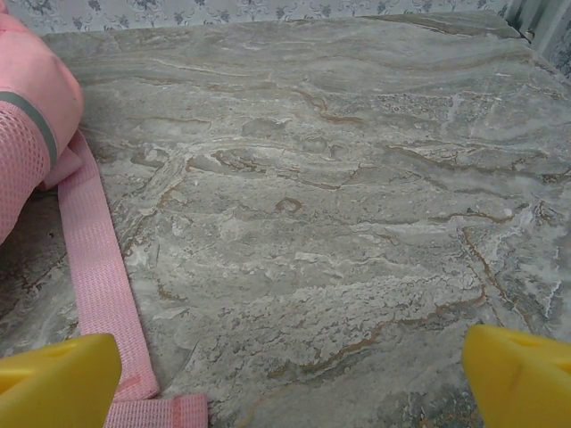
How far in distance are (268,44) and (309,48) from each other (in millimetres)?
41

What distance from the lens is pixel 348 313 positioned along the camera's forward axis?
16.1cm

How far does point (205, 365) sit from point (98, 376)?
68mm

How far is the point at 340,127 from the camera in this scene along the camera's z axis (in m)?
0.250

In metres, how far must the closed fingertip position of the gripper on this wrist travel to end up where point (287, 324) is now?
0.067

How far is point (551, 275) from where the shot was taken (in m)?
0.170

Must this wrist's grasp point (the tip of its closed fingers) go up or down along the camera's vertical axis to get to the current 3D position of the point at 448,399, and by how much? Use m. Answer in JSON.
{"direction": "down", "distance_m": 0.038}

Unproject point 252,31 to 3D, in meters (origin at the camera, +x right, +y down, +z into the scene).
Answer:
(-0.036, -0.189, 0.357)

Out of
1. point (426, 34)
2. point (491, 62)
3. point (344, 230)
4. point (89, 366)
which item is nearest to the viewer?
point (89, 366)

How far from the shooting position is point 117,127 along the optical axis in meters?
0.259

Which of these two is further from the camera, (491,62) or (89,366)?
(491,62)

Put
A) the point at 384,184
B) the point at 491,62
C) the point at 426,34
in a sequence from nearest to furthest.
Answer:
the point at 384,184 → the point at 491,62 → the point at 426,34

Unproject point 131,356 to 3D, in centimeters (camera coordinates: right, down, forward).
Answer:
(-6.8, 6.2, 15.1)

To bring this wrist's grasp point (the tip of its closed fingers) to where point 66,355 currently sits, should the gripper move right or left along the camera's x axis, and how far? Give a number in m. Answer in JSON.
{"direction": "left", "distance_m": 0.051}

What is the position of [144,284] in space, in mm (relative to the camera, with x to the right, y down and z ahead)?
(-71, 35, 174)

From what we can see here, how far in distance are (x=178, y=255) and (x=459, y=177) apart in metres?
0.172

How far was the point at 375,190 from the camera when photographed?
8.25 inches

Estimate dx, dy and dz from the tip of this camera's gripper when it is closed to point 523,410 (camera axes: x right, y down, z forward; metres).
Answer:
(0.048, 0.006, -0.021)

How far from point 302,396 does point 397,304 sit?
0.060 meters

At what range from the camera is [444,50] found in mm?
319

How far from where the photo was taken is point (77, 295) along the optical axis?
6.70 inches

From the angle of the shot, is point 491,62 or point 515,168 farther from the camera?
point 491,62

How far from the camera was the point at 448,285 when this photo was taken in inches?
6.61

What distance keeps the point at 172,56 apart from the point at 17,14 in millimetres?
213

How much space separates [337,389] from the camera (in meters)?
0.140

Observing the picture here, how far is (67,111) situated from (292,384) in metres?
0.198

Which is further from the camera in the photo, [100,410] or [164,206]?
[164,206]
